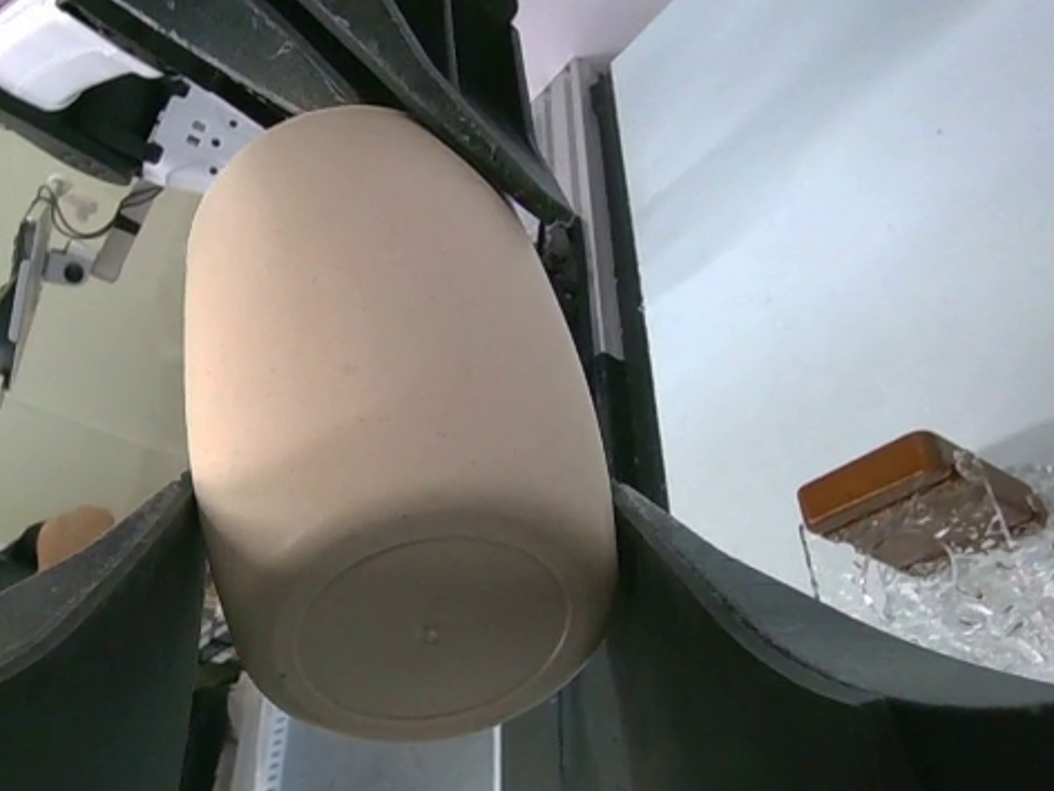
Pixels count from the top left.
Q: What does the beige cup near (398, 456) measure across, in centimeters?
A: 5.9 centimeters, roughly.
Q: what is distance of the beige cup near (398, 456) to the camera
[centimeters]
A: About 10.9 centimeters.
